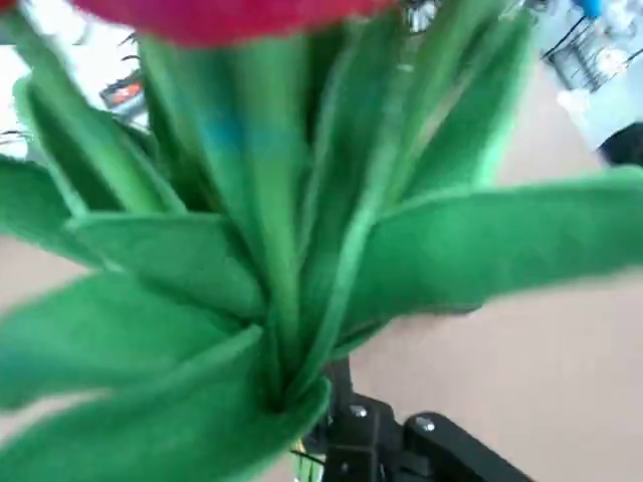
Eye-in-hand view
Question: What's the z-distance of the brown table at (522, 382) from the camera (centimeters)?
Answer: 66.9

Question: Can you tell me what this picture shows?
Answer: It shows a close-up of what look like artificial flowers with green fabric-like stems and leaves, above a light brown surface with a black gripper below.

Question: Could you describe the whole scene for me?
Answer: Green, felt-like leaves and stems fill much of the view, with part of something pinkish red at the top. Behind them is a plain light brown surface, and black gripper parts show at the bottom. The background at the top is bright and cluttered, with blurry objects that are hard to make out.

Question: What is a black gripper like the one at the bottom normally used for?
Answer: It is used for grasping and holding objects so they can be moved.

Question: how far between the brown table at (522, 382) and the spot at pixel (548, 348)
Answer in centimeters.
Answer: 7.6

